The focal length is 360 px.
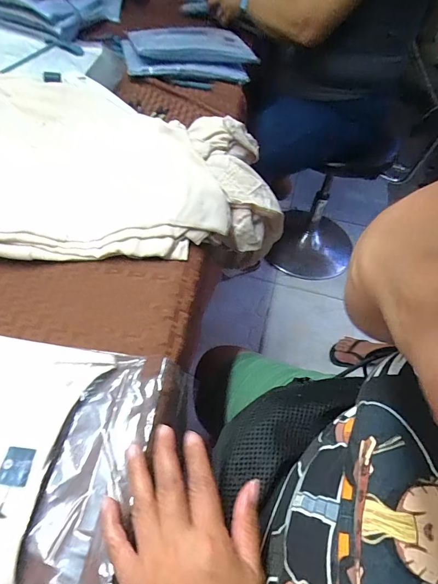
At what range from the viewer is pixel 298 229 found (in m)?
1.652

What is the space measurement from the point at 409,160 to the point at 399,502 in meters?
1.124

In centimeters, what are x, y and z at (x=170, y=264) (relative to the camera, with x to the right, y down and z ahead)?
(-5.5, -3.1, 40.4)

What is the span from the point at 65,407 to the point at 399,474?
9.55 inches

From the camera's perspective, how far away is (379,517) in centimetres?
16.3

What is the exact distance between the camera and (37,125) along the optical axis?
52.9 cm

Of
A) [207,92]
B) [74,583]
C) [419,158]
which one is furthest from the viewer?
[419,158]

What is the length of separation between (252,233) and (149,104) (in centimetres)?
40.9

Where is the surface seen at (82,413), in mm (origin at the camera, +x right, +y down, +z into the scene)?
(-114, 101, 299)

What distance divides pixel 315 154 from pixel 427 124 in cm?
33.9

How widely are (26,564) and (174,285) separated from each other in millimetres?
252

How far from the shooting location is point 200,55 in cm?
79.5

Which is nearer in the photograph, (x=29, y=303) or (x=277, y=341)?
(x=29, y=303)

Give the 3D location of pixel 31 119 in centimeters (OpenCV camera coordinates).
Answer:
(-27.6, -25.4, 52.6)

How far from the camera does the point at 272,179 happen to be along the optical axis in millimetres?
1420

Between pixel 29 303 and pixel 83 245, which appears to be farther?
pixel 83 245

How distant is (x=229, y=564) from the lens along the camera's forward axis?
8.31 inches

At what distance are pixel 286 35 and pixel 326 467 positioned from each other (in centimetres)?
98.8

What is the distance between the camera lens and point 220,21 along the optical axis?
1015 millimetres

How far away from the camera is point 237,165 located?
49.5cm

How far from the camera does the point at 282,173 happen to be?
1358 mm

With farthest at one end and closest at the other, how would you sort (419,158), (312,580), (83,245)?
1. (419,158)
2. (83,245)
3. (312,580)

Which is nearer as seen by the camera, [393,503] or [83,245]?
[393,503]
